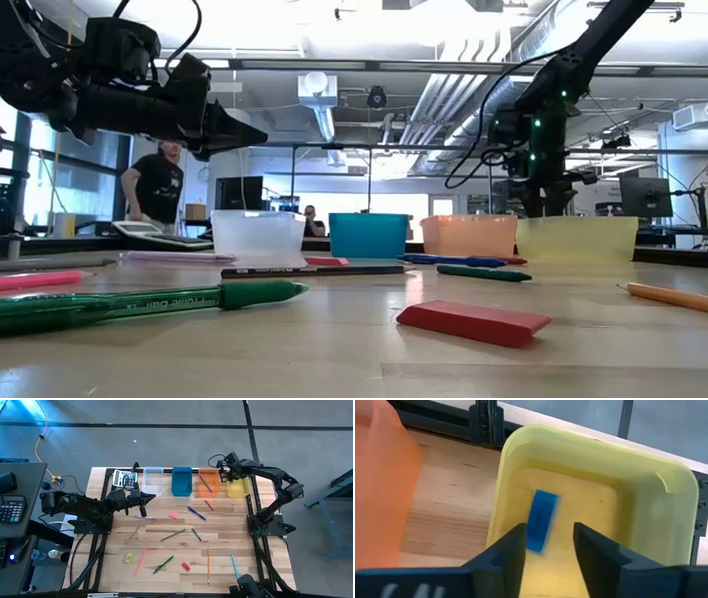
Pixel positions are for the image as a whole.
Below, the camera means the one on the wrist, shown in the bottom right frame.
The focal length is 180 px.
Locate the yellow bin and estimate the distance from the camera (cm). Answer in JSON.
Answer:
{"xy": [669, 537], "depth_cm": 13.4}

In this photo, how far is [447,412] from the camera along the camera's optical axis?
134 mm

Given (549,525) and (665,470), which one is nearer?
(665,470)

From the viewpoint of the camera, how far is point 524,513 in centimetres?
16.1

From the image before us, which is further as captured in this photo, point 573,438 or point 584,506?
point 584,506

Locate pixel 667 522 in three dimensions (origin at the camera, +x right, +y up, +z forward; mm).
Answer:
(102, -17, 136)

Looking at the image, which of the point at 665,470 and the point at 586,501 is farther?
the point at 586,501

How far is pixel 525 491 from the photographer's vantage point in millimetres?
160

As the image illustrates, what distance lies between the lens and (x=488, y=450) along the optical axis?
6.22 inches

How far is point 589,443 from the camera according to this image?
108 mm

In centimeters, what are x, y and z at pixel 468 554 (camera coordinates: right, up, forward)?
(-5.7, -4.8, 15.4)

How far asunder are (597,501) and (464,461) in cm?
12.7

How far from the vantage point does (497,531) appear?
6.00 inches

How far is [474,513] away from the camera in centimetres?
15.5

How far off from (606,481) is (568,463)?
0.05m

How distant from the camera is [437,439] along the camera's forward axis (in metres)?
0.15

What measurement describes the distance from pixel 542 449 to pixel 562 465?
0.03 m

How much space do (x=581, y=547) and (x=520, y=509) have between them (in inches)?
3.13
